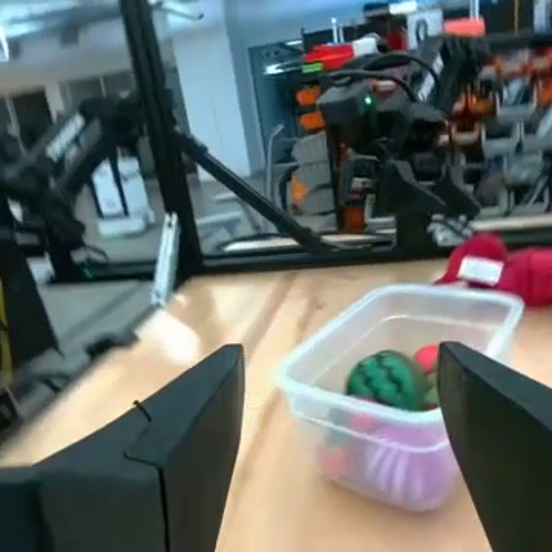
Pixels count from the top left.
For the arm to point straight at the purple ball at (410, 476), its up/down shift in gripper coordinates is 5.8in down.
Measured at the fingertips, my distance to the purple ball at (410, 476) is 8.0in.
